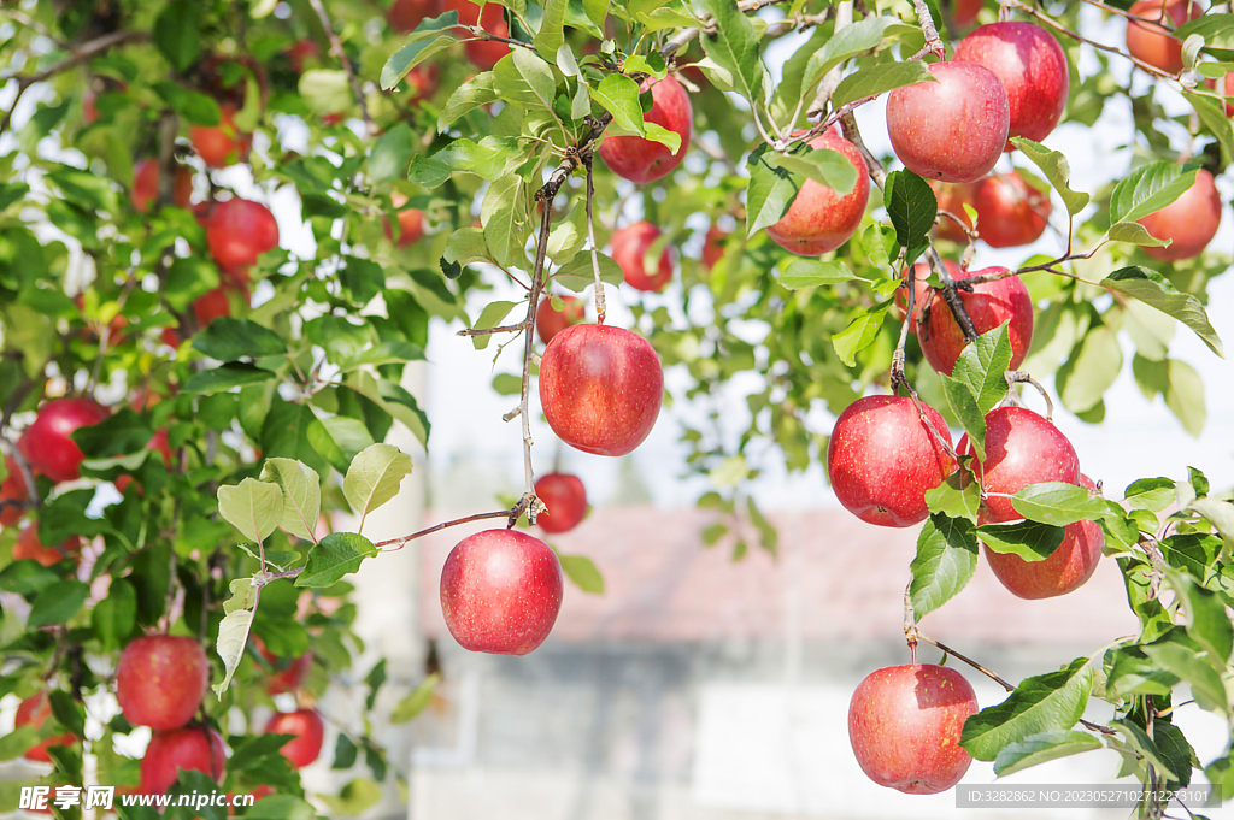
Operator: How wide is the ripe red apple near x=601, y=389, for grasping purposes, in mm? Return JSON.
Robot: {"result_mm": 82}
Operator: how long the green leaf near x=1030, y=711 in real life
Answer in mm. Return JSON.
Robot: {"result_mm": 83}
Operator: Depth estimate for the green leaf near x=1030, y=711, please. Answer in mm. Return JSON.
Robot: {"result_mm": 650}
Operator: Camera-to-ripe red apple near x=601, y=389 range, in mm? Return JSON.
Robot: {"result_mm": 741}
